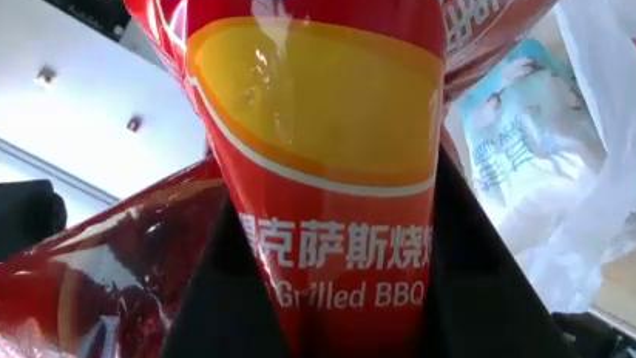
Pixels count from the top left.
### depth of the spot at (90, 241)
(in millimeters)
106 millimeters

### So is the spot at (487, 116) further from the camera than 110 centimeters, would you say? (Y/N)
N

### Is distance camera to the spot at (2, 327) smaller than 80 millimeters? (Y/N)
N

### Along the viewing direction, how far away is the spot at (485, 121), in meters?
0.469 meters

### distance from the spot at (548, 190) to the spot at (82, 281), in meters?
0.350 meters

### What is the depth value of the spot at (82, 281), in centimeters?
10.0 centimeters

